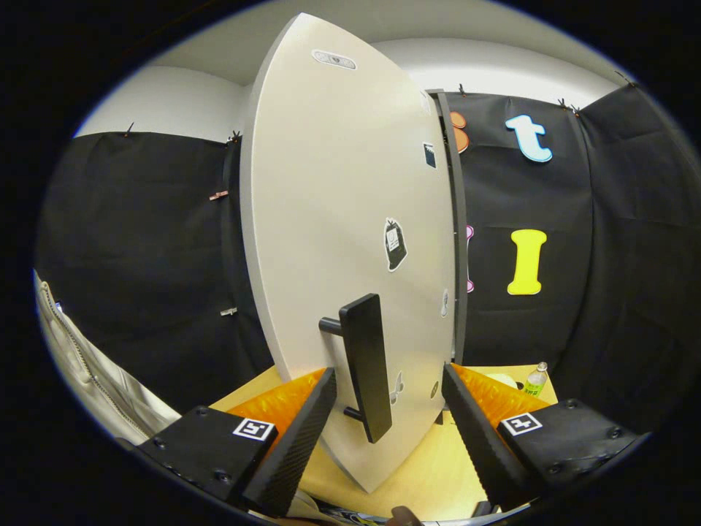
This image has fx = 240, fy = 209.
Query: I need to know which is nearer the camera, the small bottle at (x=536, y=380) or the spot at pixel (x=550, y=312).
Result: The small bottle at (x=536, y=380).
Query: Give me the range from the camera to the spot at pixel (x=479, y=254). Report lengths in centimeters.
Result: 93.4 cm.
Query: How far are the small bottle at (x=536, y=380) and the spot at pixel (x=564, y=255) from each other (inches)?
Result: 26.9 in.
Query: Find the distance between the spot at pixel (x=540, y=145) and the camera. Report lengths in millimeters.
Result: 706 mm.
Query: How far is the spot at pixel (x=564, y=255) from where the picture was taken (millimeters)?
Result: 755 mm.
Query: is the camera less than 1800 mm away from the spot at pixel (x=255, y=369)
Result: Yes.
